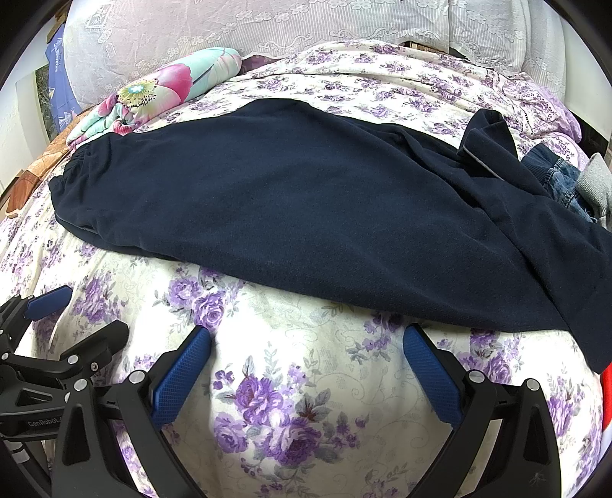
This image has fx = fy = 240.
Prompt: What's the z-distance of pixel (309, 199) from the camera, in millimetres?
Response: 136 millimetres

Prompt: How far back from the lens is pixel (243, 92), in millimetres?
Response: 407 millimetres

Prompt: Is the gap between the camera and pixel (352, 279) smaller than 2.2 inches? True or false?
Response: False

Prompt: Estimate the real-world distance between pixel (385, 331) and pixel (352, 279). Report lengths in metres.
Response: 0.031 metres

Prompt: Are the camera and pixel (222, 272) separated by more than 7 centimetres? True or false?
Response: True

